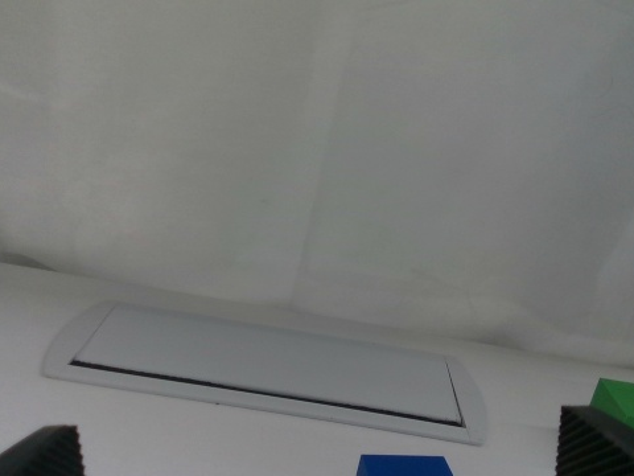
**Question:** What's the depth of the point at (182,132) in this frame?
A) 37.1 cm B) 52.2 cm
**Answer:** B

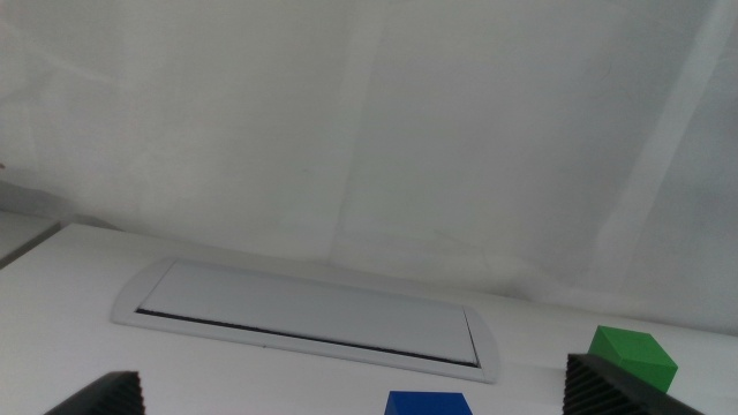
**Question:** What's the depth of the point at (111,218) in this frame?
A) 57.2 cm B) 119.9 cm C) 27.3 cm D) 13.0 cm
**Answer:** A

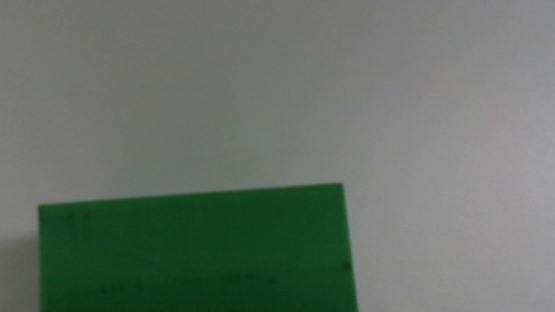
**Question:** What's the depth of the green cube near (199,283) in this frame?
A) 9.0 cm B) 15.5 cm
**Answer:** A

